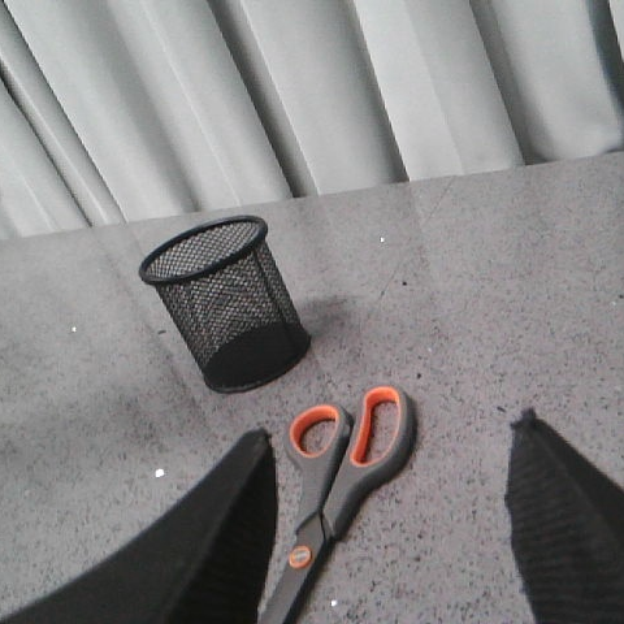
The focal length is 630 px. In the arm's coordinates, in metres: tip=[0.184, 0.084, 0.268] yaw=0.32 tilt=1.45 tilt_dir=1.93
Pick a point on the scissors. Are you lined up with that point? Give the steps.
Scissors: pixel (336, 484)
Going straight down, the gripper lands: below the image
Error right in the image ≈ -0.077 m
Error up in the image ≈ 0.159 m
Image right, in the arm's axes = (cos(yaw), sin(yaw)) = (cos(0.32), sin(0.32)) = (0.949, 0.315)
Image up, in the arm's axes = (-sin(yaw), cos(yaw)) = (-0.315, 0.949)
Move = error right × image right + error up × image up = -0.077 × (0.949, 0.315) + 0.159 × (-0.315, 0.949) = (-0.123, 0.127) m
Target = tip + move = (0.184, 0.084) + (-0.123, 0.127) = (0.061, 0.211) m
Distance to move = √((-0.123)² + 0.127²) = 0.177 m
Lined up (within 0.02 m)? 0.177 ≥ 0.02, so no
